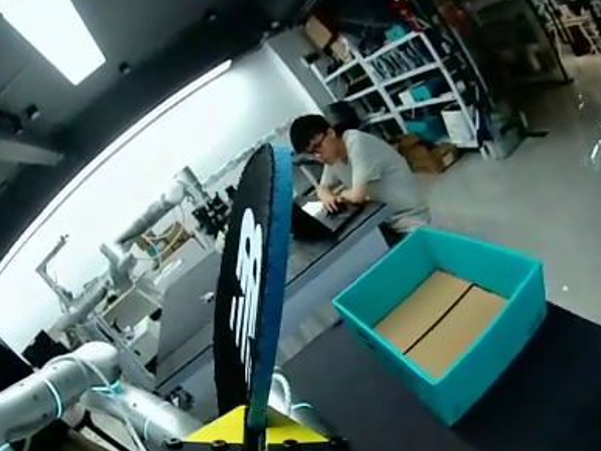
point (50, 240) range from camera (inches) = 150
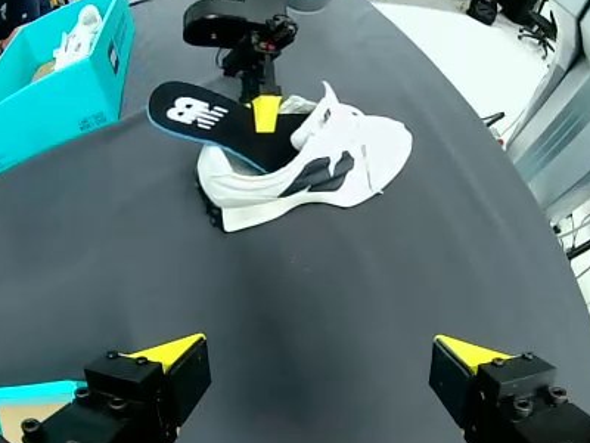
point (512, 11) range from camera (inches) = 113
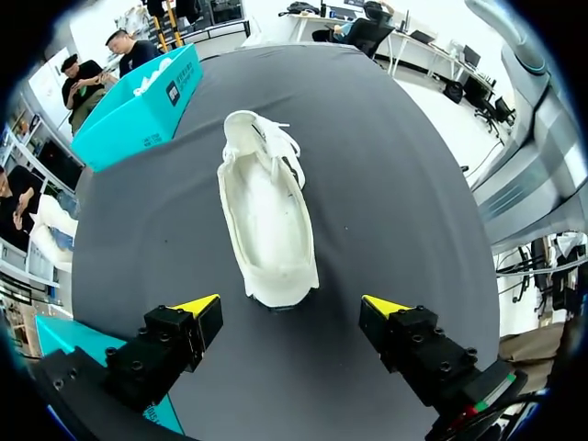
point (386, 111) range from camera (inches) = 15
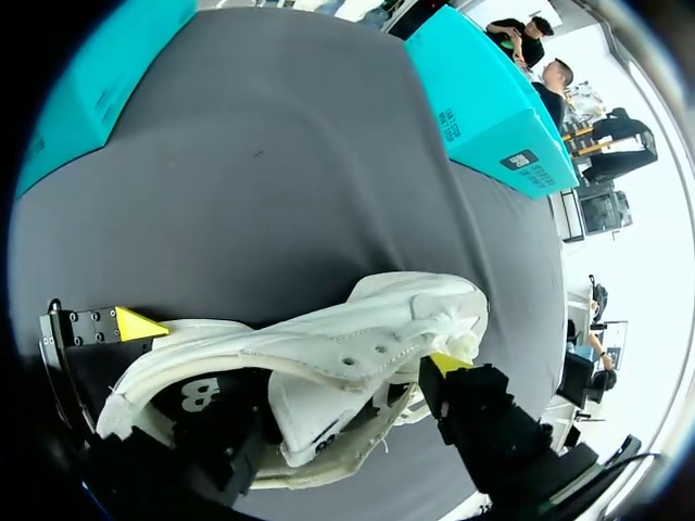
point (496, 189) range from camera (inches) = 13
